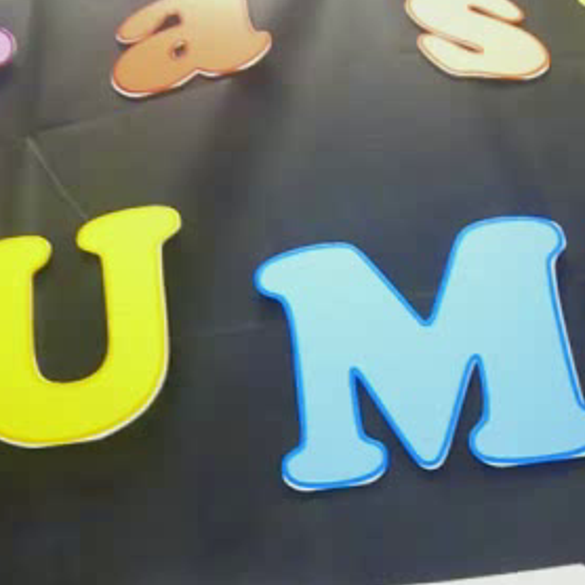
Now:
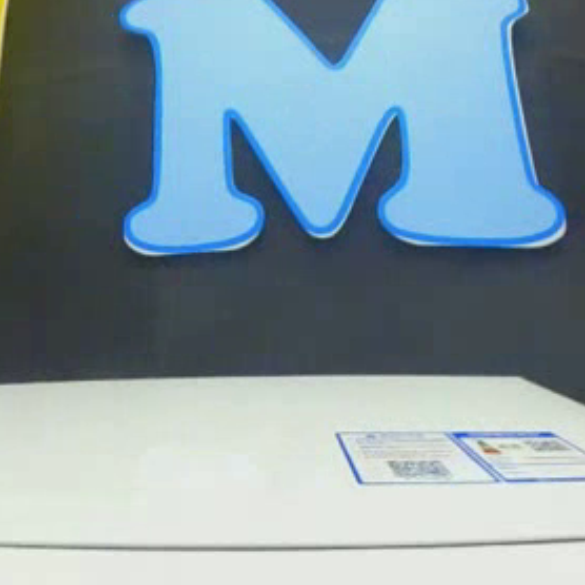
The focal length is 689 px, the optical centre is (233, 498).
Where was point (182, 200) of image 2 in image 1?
[325, 445]
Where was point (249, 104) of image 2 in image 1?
[366, 361]
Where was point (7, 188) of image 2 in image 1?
[178, 426]
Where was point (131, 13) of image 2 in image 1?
[264, 277]
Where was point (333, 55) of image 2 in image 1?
[424, 312]
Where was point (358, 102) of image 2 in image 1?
[447, 353]
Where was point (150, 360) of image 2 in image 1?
[311, 567]
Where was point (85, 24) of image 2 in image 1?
[225, 281]
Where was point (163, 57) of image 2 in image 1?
[295, 321]
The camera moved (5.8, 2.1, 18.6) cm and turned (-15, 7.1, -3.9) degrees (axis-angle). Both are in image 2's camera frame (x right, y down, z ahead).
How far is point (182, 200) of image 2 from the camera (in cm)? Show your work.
In image 1: (325, 445)
Lens distortion: too large to triangulate
Depth by eye: about 49.1 cm
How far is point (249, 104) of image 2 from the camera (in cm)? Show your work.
In image 1: (366, 361)
Lens distortion: too large to triangulate
Depth by eye: about 45.9 cm
